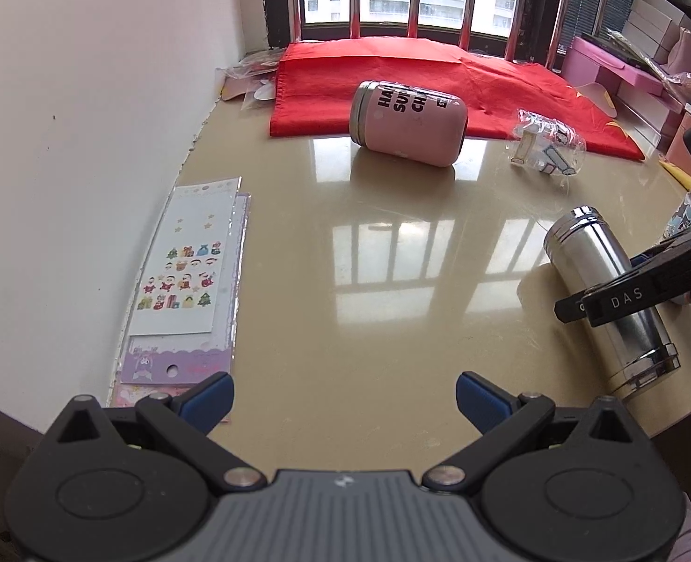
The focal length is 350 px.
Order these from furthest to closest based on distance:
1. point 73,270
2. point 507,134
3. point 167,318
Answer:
point 507,134 > point 167,318 > point 73,270

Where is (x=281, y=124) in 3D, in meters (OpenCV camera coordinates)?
(-0.081, -0.198, 0.410)

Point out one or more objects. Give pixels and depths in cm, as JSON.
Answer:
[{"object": "pink cup", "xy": [409, 117], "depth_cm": 31.6}, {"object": "red cloth", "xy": [441, 84], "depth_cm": 47.8}]

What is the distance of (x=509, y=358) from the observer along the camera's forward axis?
228 millimetres

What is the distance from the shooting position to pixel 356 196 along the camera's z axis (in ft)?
1.096

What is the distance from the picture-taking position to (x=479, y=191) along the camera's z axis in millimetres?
342

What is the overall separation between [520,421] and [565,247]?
218 mm

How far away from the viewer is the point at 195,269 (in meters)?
0.274

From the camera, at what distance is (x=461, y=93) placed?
0.474 meters

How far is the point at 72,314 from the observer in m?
0.179

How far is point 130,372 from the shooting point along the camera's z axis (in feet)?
0.709

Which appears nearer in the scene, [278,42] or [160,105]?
[160,105]

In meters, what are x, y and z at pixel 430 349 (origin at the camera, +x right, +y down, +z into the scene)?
(0.058, 0.047, 0.235)

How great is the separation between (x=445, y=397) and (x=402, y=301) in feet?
0.261

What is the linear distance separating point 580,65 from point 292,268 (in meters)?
0.887

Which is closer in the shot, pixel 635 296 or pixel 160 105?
pixel 635 296

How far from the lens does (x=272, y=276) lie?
0.275 m

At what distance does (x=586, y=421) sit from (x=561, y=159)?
1.242 feet
